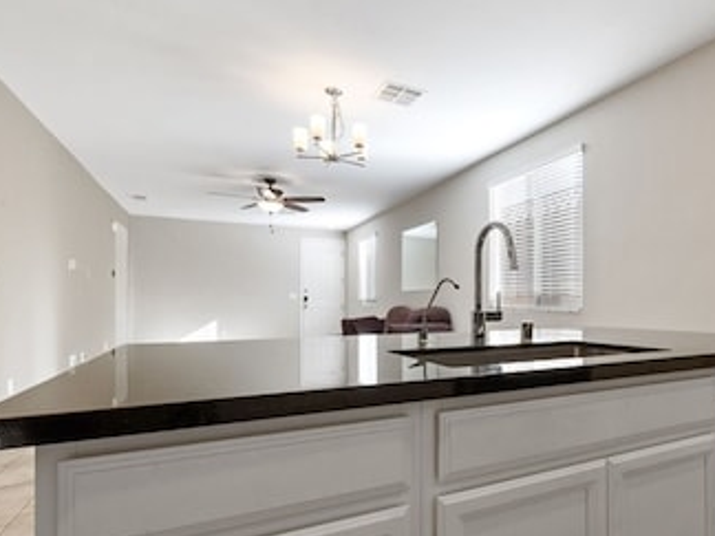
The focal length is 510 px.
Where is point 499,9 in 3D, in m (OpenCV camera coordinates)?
(0.79, -1.36, 2.75)

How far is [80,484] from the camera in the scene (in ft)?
2.30

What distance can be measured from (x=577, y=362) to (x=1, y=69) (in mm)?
4295

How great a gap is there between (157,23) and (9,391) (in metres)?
2.81

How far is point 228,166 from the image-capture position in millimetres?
6140

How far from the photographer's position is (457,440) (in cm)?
90

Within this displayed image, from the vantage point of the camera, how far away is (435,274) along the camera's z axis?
21.8 feet

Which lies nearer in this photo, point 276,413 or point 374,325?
point 276,413

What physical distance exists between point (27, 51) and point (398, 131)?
2.56m

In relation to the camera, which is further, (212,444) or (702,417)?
(702,417)

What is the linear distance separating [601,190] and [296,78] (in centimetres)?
234

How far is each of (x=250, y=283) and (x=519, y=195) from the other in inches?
245

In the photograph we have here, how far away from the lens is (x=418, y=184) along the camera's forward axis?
6454 millimetres

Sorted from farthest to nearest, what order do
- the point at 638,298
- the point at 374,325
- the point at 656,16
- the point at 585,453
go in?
the point at 374,325 → the point at 638,298 → the point at 656,16 → the point at 585,453

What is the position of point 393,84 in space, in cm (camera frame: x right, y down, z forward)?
(31, -126, 371)

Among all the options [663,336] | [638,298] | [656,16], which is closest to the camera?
[663,336]

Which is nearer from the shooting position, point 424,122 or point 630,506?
point 630,506

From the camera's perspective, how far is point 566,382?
96cm

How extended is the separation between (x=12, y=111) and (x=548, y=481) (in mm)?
4687

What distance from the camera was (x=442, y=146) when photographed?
499cm

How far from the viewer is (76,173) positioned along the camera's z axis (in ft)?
20.1

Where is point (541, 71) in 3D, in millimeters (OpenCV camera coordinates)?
(1274, -1304, 3386)

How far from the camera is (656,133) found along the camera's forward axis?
10.6ft
